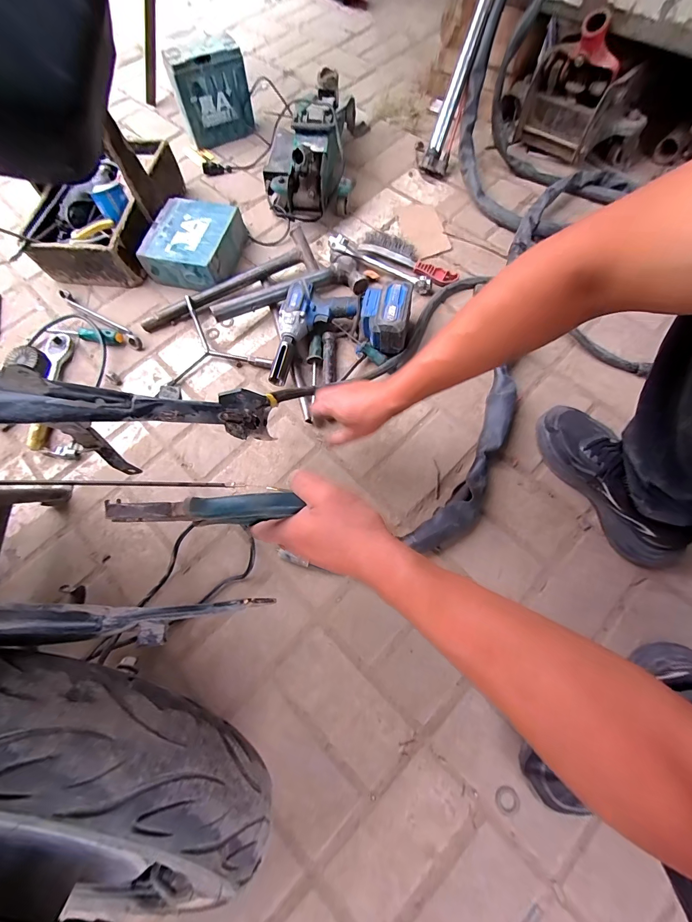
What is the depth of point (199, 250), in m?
0.726
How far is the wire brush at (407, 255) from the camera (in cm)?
74.8
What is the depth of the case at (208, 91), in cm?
90.2
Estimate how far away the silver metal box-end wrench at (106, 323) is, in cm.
74.4
